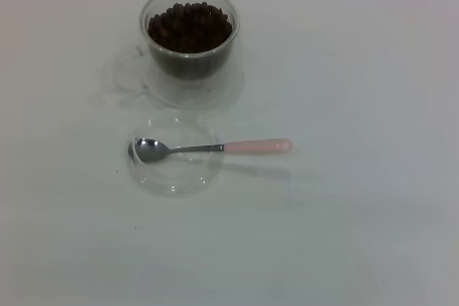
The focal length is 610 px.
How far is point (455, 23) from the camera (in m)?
0.645
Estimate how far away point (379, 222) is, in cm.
53.0
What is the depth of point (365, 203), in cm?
54.0
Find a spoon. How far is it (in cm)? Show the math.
Pixel: (150, 150)
Edges: (128, 150), (287, 150)
Apparent span = 287 − 128 = 159 px
Physical span ≈ 14.8 cm
Distance = focal length × physical span ÷ apparent span = 610 × 14.8 ÷ 159 = 56.8 cm
